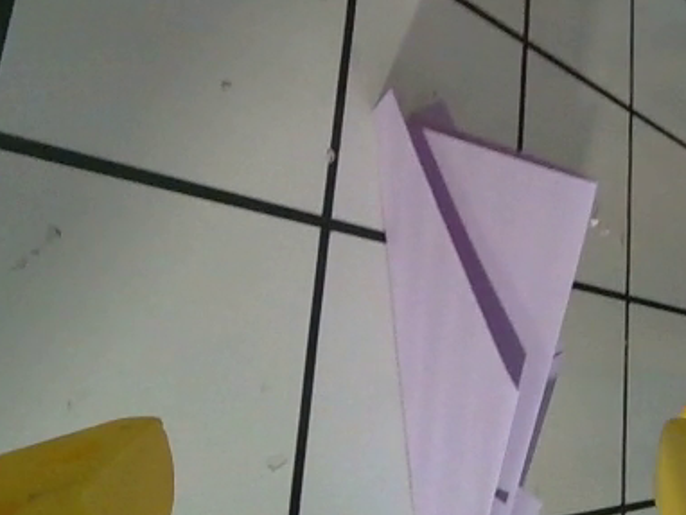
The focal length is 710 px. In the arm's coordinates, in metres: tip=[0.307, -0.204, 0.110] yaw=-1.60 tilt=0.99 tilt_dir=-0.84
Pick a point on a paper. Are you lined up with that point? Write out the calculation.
Paper: pixel (485, 225)
Going straight down, the gripper lands at: (78, 390)
Gap right in the picture ≈ 0.102 m
Gap up in the picture ≈ 0.043 m
Picture right, in the arm's axes = (cos(yaw), sin(yaw)) = (cos(-1.60), sin(-1.60)) = (-0.029, -1.000)
Picture up, in the arm's axes = (-sin(yaw), cos(yaw)) = (1.000, -0.029)
Move = gap right · picture right + gap up · picture up = 0.102 · (-0.029, -1.000) + 0.043 · (1.000, -0.029) = (0.040, -0.103) m
Target = tip + move = (0.307, -0.204) + (0.040, -0.103) = (0.347, -0.307) m
Distance to move = √(0.040² + (-0.103)²) = 0.110 m
Lined up (within 0.02 m)? 0.110 ≥ 0.02, so no
